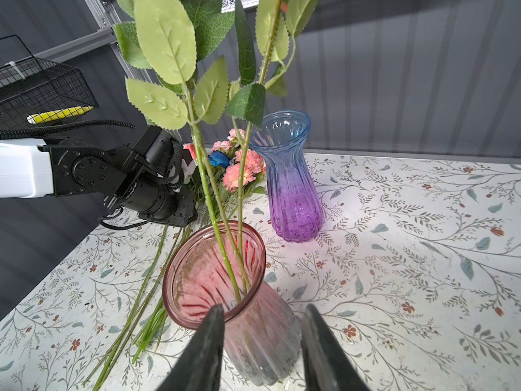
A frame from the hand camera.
Lining my fingers up with the empty blue-to-purple vase at <292, 199> takes a sideways move of 52 mm to the right.
Depth-wise, along the approach, the empty blue-to-purple vase at <292, 199> lies in front of the fingers by 272 mm.
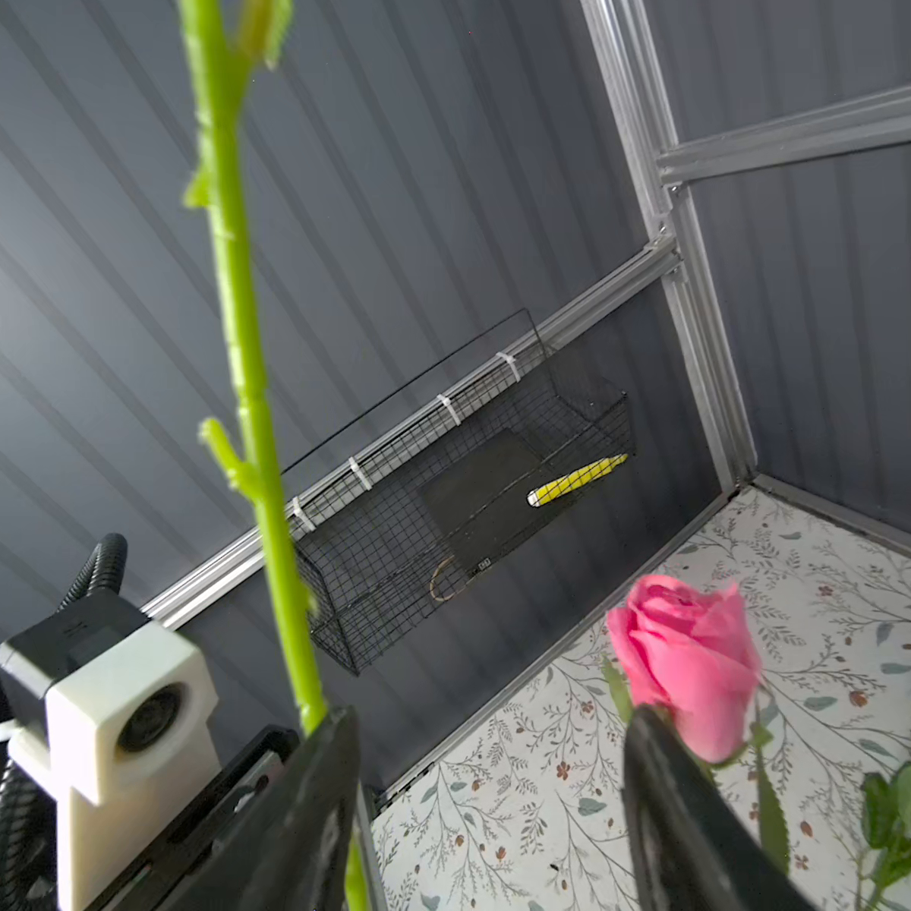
Lining my fingers up with the leaning pink rose takes a sideways move of 67 mm to the right.
Depth-wise, along the approach, the leaning pink rose lies in front of the fingers by 58 mm.
